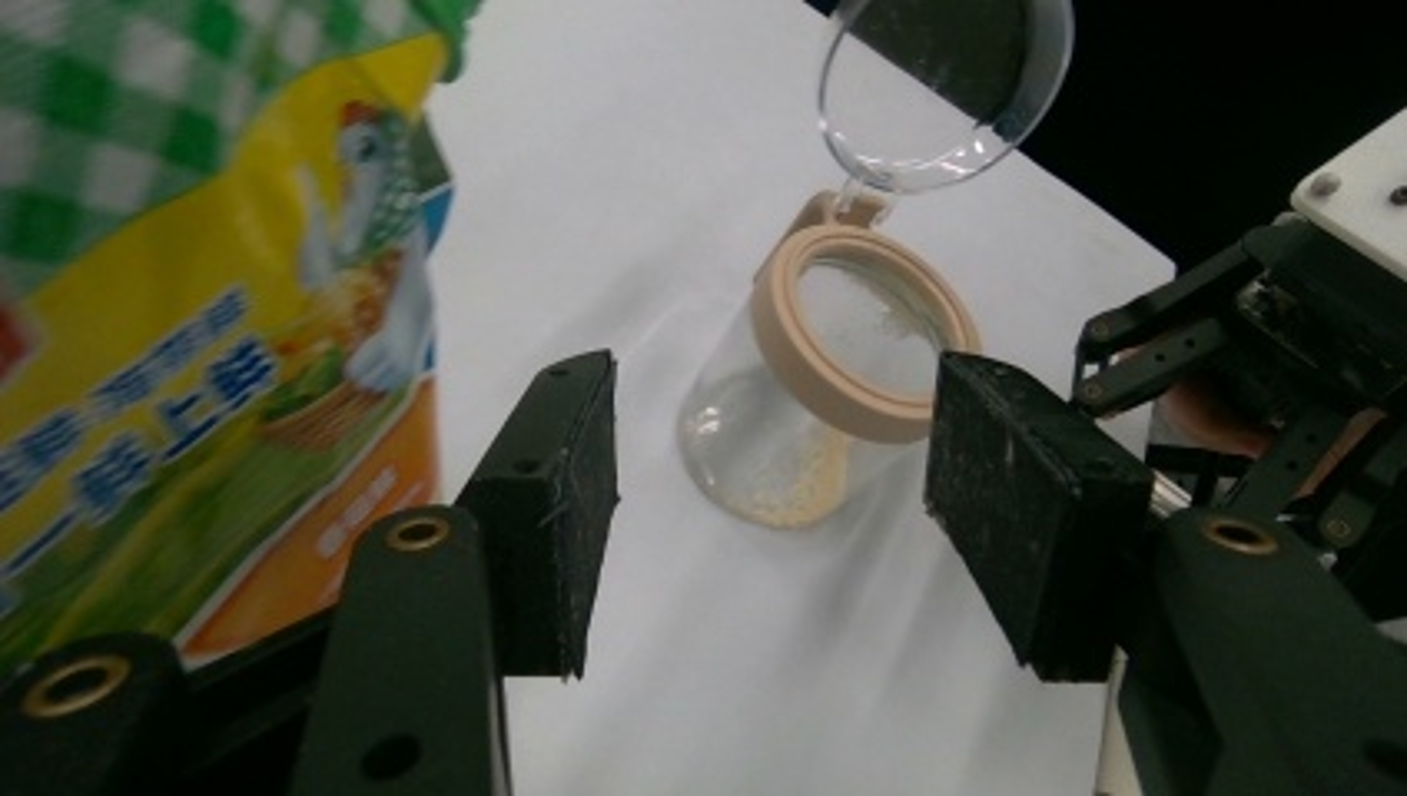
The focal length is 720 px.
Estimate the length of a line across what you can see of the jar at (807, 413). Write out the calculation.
Actual size ≈ 11.9 cm
Opposite edges: (745, 520), (905, 248)
Size in the image = √((905 − 745)² + (520 − 248)²) = 316 px
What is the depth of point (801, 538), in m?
0.290
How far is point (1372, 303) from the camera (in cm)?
19.7
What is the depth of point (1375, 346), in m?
0.204
